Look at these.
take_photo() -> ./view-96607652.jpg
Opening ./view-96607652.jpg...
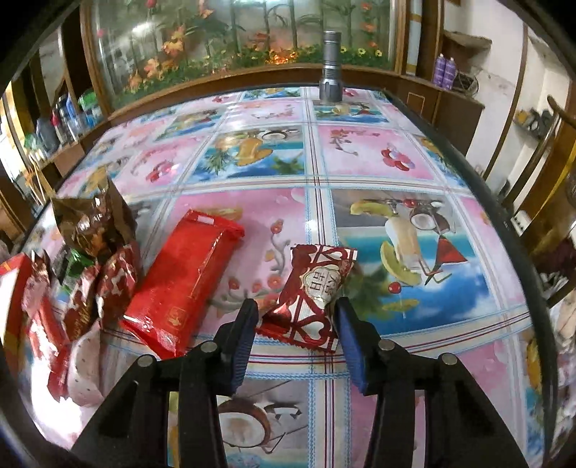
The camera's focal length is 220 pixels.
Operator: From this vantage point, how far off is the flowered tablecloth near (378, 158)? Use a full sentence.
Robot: From the lens, the flowered tablecloth near (378, 158) is about 22.5 centimeters away.
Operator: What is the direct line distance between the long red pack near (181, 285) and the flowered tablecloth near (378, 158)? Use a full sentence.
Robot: The real-world distance between the long red pack near (181, 285) and the flowered tablecloth near (378, 158) is approximately 23.0 centimeters.
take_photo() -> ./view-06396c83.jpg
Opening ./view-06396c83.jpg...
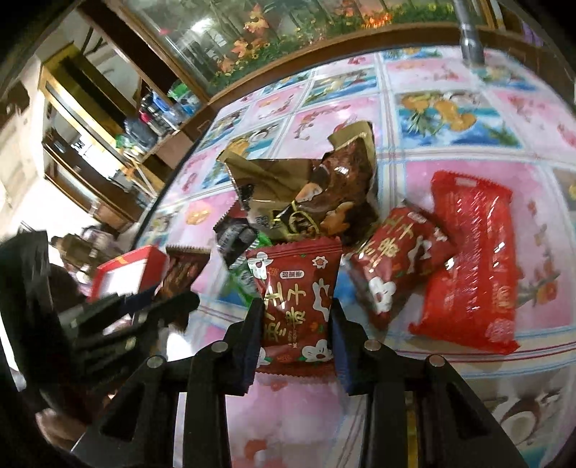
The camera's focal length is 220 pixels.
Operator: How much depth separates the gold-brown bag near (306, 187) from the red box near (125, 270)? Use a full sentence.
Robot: The red box near (125, 270) is farther from the camera than the gold-brown bag near (306, 187) by 19.6 centimeters.
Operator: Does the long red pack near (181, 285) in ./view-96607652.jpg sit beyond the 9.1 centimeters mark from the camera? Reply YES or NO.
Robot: YES.
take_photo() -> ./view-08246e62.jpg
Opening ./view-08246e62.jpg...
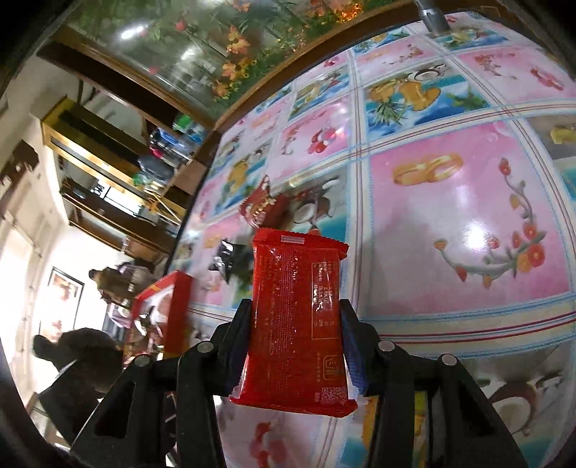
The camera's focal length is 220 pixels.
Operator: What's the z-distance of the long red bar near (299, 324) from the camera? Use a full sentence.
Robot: The picture puts the long red bar near (299, 324) at a depth of 10.7 centimeters.
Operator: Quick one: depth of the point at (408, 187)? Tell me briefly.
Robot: The depth of the point at (408, 187) is 13.3 centimeters.
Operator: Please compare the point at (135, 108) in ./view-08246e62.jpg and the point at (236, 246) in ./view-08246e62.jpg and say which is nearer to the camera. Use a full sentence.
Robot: Of the point at (236, 246) in ./view-08246e62.jpg and the point at (135, 108) in ./view-08246e62.jpg, the one nearer the lens is the point at (236, 246) in ./view-08246e62.jpg.
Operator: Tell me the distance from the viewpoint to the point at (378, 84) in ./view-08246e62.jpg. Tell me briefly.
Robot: The point at (378, 84) in ./view-08246e62.jpg sits 20.8 centimeters from the camera.
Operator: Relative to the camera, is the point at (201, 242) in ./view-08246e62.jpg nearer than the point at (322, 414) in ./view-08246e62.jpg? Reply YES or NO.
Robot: NO.
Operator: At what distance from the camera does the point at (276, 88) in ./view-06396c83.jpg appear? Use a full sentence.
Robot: The camera depth at the point at (276, 88) in ./view-06396c83.jpg is 41.3 centimeters.
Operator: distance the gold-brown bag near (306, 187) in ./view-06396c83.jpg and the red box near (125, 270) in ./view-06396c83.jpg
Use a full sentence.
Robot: Taking depth into account, the gold-brown bag near (306, 187) in ./view-06396c83.jpg and the red box near (125, 270) in ./view-06396c83.jpg are 36.5 centimeters apart.
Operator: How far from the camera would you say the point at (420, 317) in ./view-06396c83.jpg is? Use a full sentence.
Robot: The point at (420, 317) in ./view-06396c83.jpg lies at roughly 9.2 centimeters from the camera.
